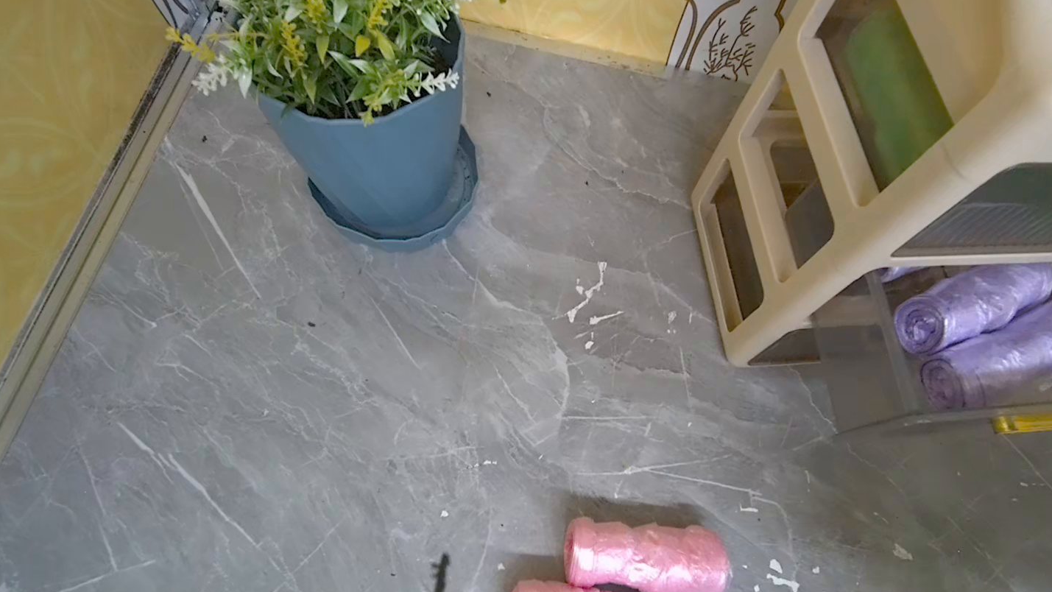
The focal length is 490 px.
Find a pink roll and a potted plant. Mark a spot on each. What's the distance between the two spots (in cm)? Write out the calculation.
Pink roll: pixel (662, 561), depth ≈ 30.8 cm
Potted plant: pixel (342, 43), depth ≈ 25.5 cm
Gap across the image ≈ 32.4 cm
Depth gap = 30.8 - 25.5 = 5.3 cm
Distance = √(gap across the image² + depth gap²) = √(32.4² + 5.3²) = 32.8 cm
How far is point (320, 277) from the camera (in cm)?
37.6
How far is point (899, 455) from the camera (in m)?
0.389
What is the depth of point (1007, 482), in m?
0.393
